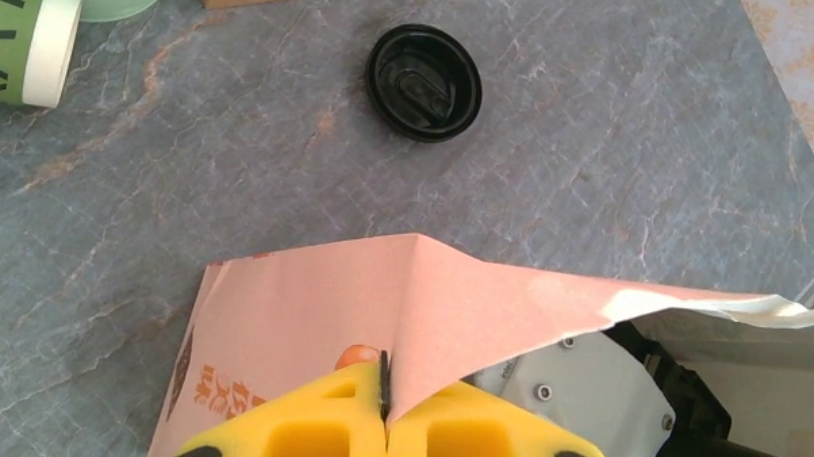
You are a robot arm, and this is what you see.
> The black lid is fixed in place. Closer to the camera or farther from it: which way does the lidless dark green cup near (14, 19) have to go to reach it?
farther
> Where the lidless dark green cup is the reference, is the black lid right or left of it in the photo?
right
